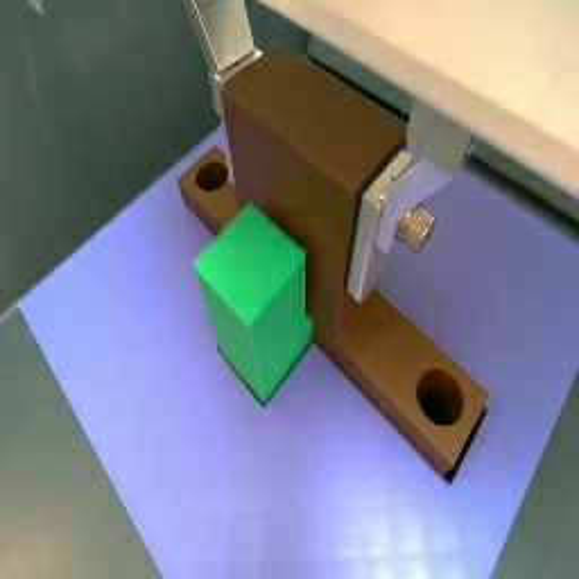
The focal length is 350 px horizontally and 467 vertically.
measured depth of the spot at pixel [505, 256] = 19.1 cm
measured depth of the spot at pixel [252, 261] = 13.1 cm
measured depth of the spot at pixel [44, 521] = 19.4 cm
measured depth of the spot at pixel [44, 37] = 22.4 cm
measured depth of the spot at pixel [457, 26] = 6.3 cm
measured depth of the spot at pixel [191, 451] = 15.6 cm
